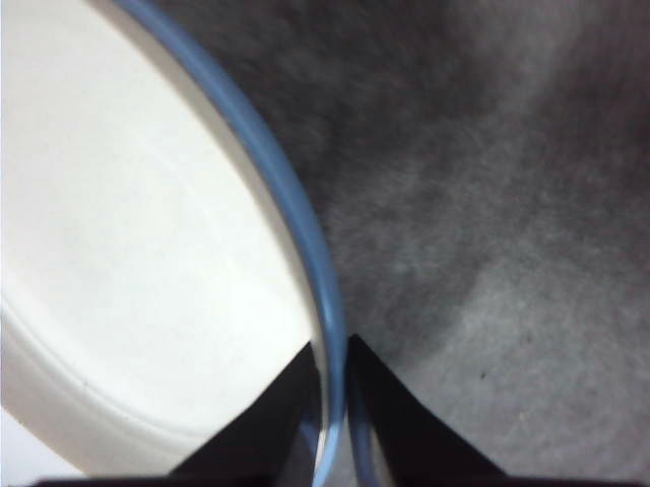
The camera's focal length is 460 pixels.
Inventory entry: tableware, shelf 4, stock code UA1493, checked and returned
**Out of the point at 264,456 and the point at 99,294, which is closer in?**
The closer one is the point at 264,456.

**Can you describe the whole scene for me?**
A round white dish with a blue rim fills much of the left side, seen at an angle and cut off by the frame. Black gripper tips meet at its rim near the bottom. The rest of the view is a mottled dark grey surface that looks lighter towards the lower right.

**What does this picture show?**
A close-up of a white, plate-like dish with a blue rim, with black gripper fingers at its edge, against a dark grey surface.

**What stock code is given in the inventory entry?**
UA1493

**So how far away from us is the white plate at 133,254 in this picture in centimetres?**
16.8 cm or so.

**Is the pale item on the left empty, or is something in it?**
The part in view looks empty.

